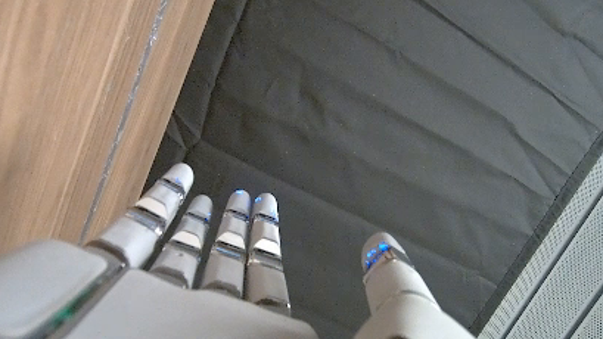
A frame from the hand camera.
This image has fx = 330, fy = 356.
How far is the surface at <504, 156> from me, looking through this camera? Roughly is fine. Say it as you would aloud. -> seventy-three centimetres
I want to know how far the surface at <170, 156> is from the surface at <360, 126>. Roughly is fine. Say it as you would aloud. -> thirty-seven centimetres
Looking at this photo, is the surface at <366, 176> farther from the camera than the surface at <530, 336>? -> no
